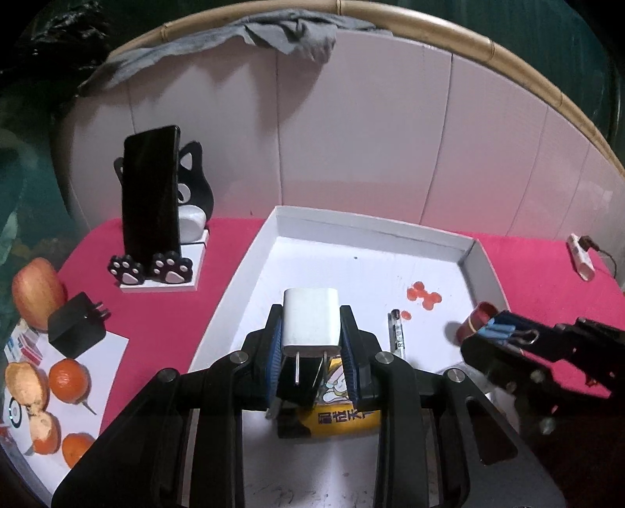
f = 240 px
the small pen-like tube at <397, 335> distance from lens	0.192 metres
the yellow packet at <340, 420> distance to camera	0.131 metres
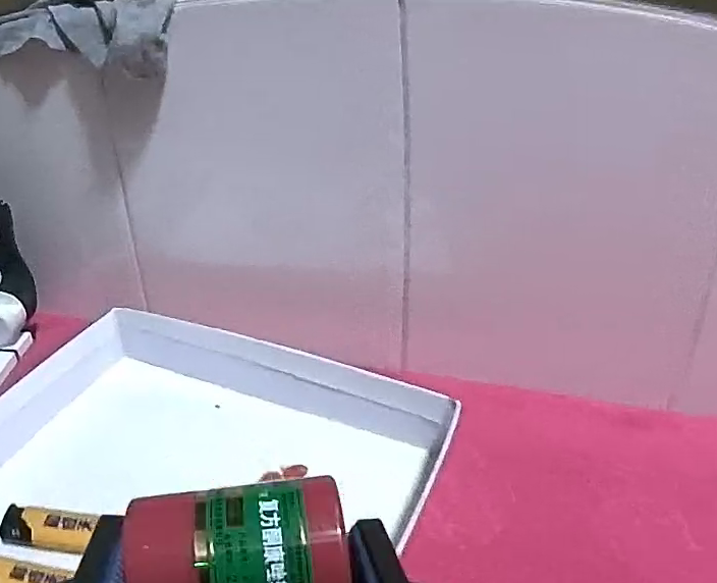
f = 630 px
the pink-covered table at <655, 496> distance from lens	0.323 metres
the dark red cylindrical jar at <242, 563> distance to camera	0.094 metres
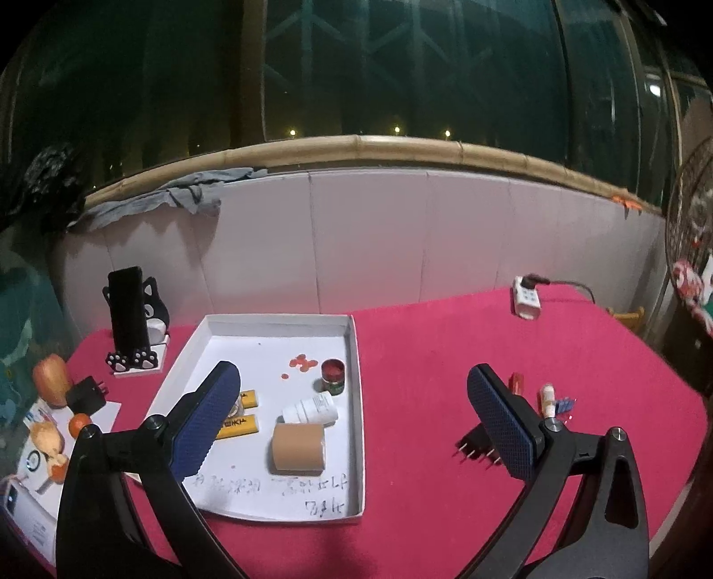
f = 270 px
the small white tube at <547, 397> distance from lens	0.274 metres
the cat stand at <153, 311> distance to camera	0.381 metres
